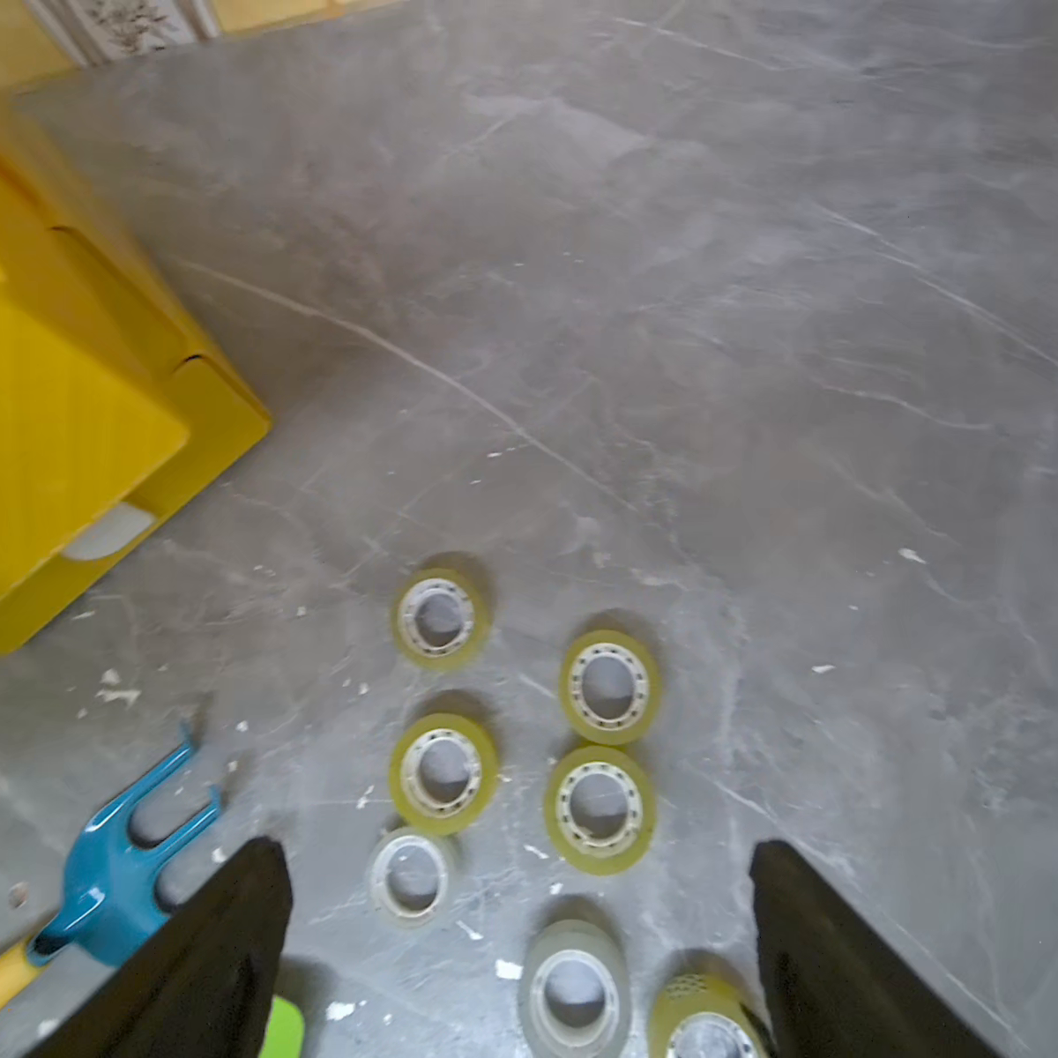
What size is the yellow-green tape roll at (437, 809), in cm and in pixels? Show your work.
Physical size ≈ 4.9 cm
Edges: (389, 774), (497, 774)
Size in the image = 497 - 389 = 108 px
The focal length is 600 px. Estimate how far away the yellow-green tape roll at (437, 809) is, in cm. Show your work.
Depth = focal length * physical size / size in the image = 600 * 4.9 / 108 = 27.2 cm
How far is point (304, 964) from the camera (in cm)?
26.9
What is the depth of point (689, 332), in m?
0.328
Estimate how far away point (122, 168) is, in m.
0.413
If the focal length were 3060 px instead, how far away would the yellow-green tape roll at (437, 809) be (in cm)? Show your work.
Depth = focal length * physical size / size in the image = 3060 * 4.9 / 108 = 138.8 cm
